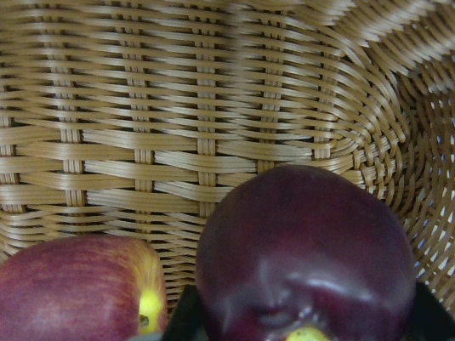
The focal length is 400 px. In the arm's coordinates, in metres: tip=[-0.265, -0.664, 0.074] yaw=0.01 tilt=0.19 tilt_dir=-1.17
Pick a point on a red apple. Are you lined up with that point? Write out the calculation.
Red apple: at (77, 301)
Where the gripper would land: (286, 226)
Error right in the picture: about -0.088 m
Error up in the picture: about 0.005 m (measured in the arm's xy plane; from this camera angle, the point appears below the landing spot)
Picture right, in the arm's axes = (cos(yaw), sin(yaw)) = (cos(0.01), sin(0.01)) = (1.000, 0.010)
Picture up, in the arm's axes = (-sin(yaw), cos(yaw)) = (-0.010, 1.000)
Move = error right * picture right + error up * picture up = -0.088 * (1.000, 0.010) + 0.005 * (-0.010, 1.000) = (-0.088, 0.004) m
Target = tip + move = (-0.265, -0.664) + (-0.088, 0.004) = (-0.353, -0.660) m
Length of the move = sqrt((-0.088)^2 + 0.004^2) = 0.088 m
Lined up (within 0.02 m)? 0.088 >= 0.02, so no
